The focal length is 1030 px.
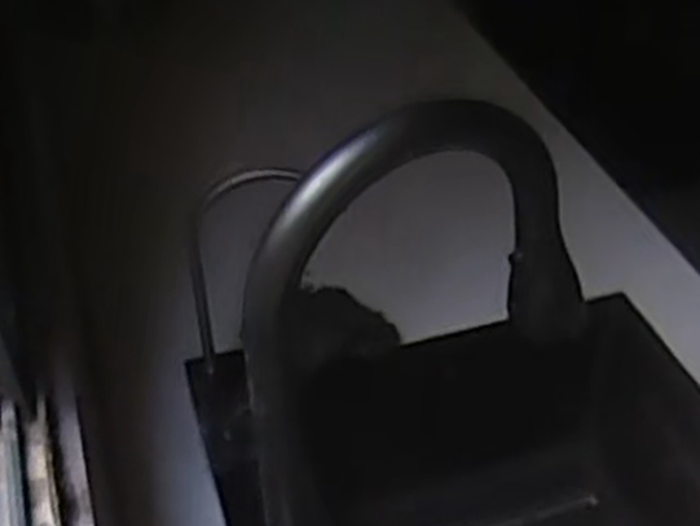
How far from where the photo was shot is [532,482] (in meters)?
1.071

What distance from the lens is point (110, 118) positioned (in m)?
1.270

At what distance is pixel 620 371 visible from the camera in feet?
3.279

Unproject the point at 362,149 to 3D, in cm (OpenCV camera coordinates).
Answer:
(0.7, -5.7, 52.3)

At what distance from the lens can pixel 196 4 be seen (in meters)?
1.770

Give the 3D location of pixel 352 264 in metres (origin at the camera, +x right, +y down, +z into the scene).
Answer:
(0.003, 0.002, 1.023)

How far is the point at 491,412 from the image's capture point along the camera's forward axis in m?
0.997

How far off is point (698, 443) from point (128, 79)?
31.20 inches

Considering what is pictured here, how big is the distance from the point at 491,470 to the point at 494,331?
150mm

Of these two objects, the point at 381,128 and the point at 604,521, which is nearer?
the point at 381,128

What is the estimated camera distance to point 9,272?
118.3cm

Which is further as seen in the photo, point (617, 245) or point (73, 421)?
point (617, 245)

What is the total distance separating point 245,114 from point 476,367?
1.760 feet

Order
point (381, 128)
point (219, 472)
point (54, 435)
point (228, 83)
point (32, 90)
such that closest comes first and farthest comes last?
1. point (381, 128)
2. point (54, 435)
3. point (219, 472)
4. point (32, 90)
5. point (228, 83)

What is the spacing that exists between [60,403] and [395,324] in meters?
0.429

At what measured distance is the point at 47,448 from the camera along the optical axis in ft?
2.050

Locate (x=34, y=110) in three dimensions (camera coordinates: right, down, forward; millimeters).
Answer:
(-365, -175, 1211)

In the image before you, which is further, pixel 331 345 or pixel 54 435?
pixel 331 345

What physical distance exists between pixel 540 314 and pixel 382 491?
434 millimetres

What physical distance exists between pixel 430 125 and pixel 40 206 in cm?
79.3

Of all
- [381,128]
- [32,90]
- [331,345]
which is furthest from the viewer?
[32,90]

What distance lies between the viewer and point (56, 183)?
123.3 centimetres

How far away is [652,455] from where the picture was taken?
41.34 inches
